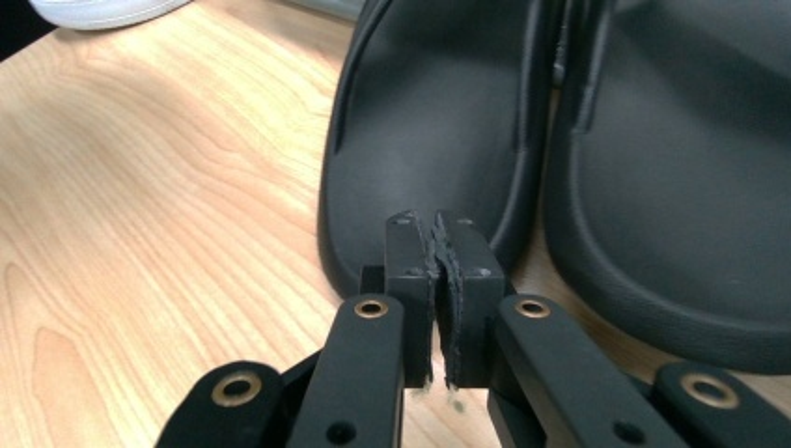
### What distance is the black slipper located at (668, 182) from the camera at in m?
0.122

